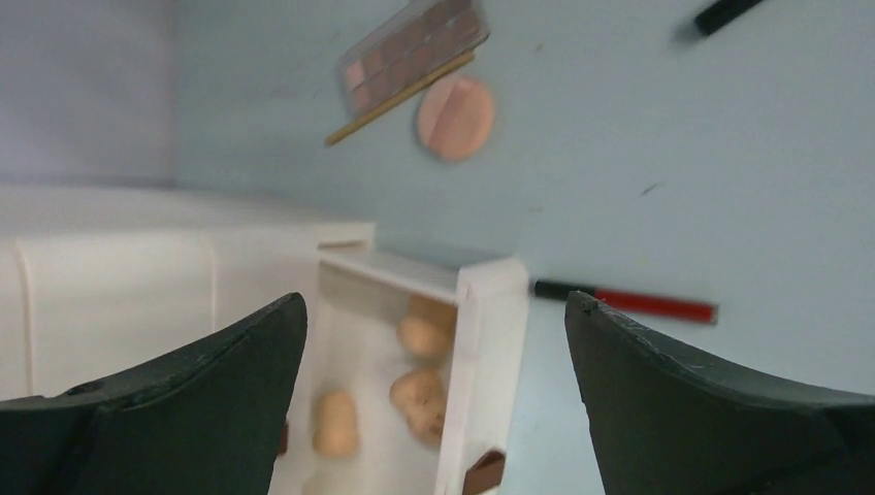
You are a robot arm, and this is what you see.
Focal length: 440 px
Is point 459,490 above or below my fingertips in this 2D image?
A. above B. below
B.
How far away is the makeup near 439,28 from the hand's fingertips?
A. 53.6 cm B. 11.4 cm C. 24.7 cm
C.
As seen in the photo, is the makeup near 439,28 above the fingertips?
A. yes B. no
A.
